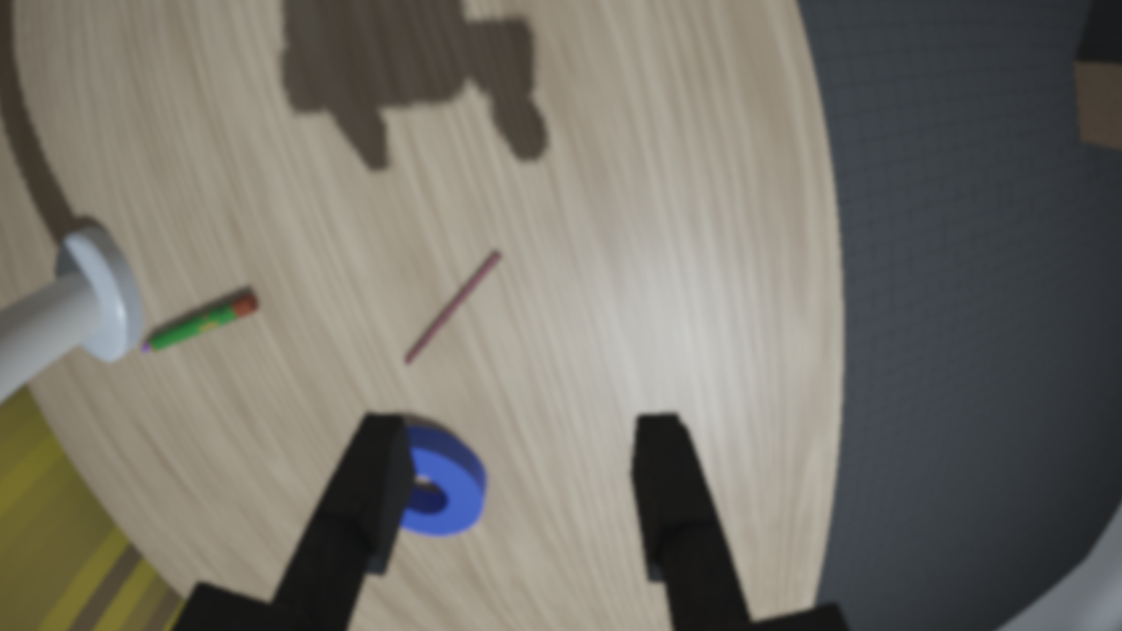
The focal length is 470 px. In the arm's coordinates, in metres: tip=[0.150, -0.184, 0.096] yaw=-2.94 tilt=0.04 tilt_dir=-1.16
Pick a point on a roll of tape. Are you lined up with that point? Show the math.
Roll of tape: at (453, 474)
Going straight down, the gripper lands at: (540, 282)
Offset right in the image ≈ -0.047 m
Offset up in the image ≈ -0.097 m
Image right, in the arm's axes = (cos(yaw), sin(yaw)) = (cos(-2.94), sin(-2.94)) = (-0.980, -0.200)
Image up, in the arm's axes = (-sin(yaw), cos(yaw)) = (0.200, -0.980)
Move = offset right · image right + offset up · image up = -0.047 · (-0.980, -0.200) + (-0.097) · (0.200, -0.980) = (0.027, 0.104) m
Target = tip + move = (0.150, -0.184) + (0.027, 0.104) = (0.177, -0.080) m
Length of the move = √(0.027² + 0.104²) = 0.107 m
Lined up (within 0.02 m)? 0.107 ≥ 0.02, so no
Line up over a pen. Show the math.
Pen: at (203, 324)
Going straight down, the gripper lands at: (540, 282)
Offset right in the image ≈ -0.188 m
Offset up in the image ≈ -0.016 m
Image right, in the arm's axes = (cos(yaw), sin(yaw)) = (cos(-2.94), sin(-2.94)) = (-0.980, -0.200)
Image up, in the arm's axes = (-sin(yaw), cos(yaw)) = (0.200, -0.980)
Move = offset right · image right + offset up · image up = -0.188 · (-0.980, -0.200) + (-0.016) · (0.200, -0.980) = (0.181, 0.053) m
Target = tip + move = (0.150, -0.184) + (0.181, 0.053) = (0.331, -0.131) m
Length of the move = √(0.181² + 0.053²) = 0.189 m
Lined up already (within 0.02 m)? 0.189 ≥ 0.02, so no
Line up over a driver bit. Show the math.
Driver bit: at (455, 303)
Going straight down, the gripper lands at: (540, 282)
Offset right in the image ≈ -0.038 m
Offset up in the image ≈ -0.007 m
Image right, in the arm's axes = (cos(yaw), sin(yaw)) = (cos(-2.94), sin(-2.94)) = (-0.980, -0.200)
Image up, in the arm's axes = (-sin(yaw), cos(yaw)) = (0.200, -0.980)
Move = offset right · image right + offset up · image up = -0.038 · (-0.980, -0.200) + (-0.007) · (0.200, -0.980) = (0.036, 0.014) m
Target = tip + move = (0.150, -0.184) + (0.036, 0.014) = (0.186, -0.170) m
Length of the move = √(0.036² + 0.014²) = 0.039 m
Lined up already (within 0.02 m)? 0.039 ≥ 0.02, so no
